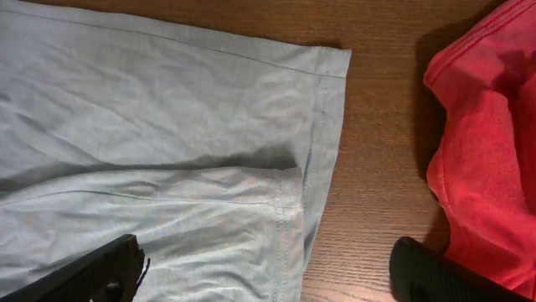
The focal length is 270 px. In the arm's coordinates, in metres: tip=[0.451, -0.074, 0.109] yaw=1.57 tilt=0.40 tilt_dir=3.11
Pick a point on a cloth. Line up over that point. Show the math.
Cloth: pixel (479, 76)
Spot straight below the gripper: (264, 193)
Offset right in the picture ≈ 0.144 m
Offset up in the picture ≈ 0.083 m
Picture right, in the arm's axes = (cos(yaw), sin(yaw)) = (cos(1.57), sin(1.57)) = (0.001, 1.000)
Picture up, in the arm's axes = (-sin(yaw), cos(yaw)) = (-1.000, 0.001)
Move = offset right × picture right + offset up × picture up = 0.144 × (0.001, 1.000) + 0.083 × (-1.000, 0.001) = (-0.083, 0.144) m
Target = tip + move = (0.451, -0.074) + (-0.083, 0.144) = (0.368, 0.070) m
Distance to move = √((-0.083)² + 0.144²) = 0.166 m
Already lined up (within 0.02 m)? 0.166 ≥ 0.02, so no
